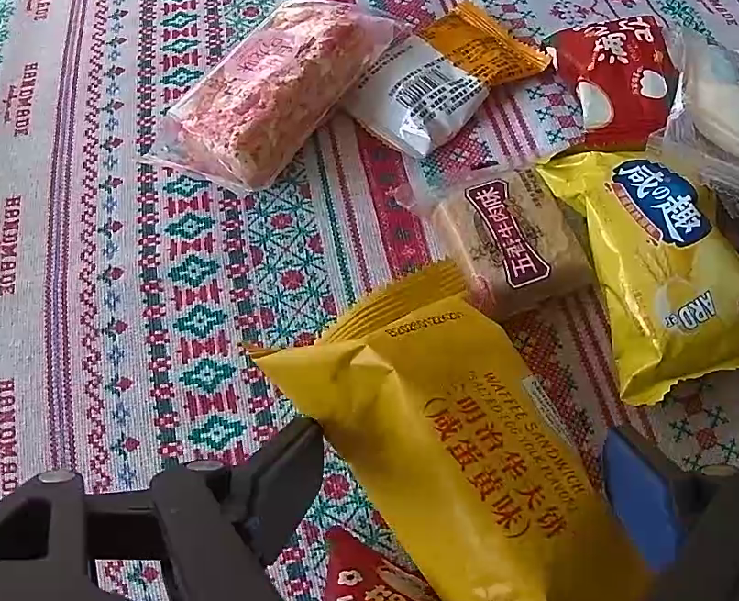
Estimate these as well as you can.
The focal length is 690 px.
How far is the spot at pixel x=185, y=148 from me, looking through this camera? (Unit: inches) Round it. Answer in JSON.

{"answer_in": 8}

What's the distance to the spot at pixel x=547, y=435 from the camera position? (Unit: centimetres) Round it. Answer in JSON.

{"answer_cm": 14}

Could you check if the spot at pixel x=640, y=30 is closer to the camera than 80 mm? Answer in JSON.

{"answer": false}

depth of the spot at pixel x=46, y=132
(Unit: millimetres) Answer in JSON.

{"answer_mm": 236}

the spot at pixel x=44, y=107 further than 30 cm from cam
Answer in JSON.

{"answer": false}

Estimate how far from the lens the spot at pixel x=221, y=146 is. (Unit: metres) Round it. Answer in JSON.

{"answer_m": 0.20}

